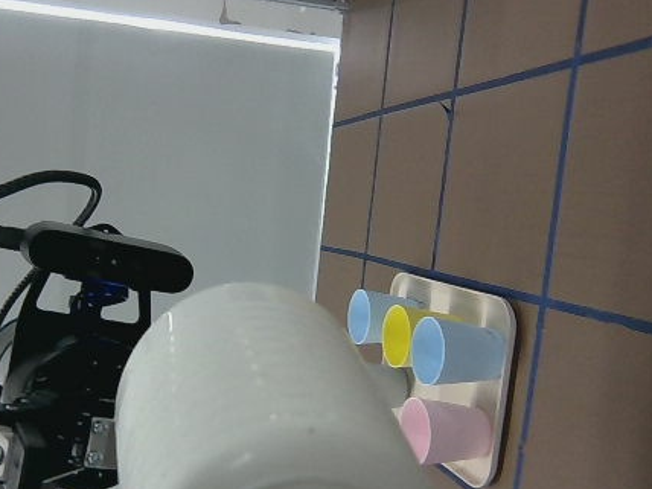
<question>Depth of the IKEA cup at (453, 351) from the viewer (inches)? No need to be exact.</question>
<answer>Approximately 29 in.</answer>
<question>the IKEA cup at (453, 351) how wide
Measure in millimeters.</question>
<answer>Somewhere near 64 mm.</answer>
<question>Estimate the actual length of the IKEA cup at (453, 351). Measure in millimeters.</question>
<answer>Probably 96 mm.</answer>
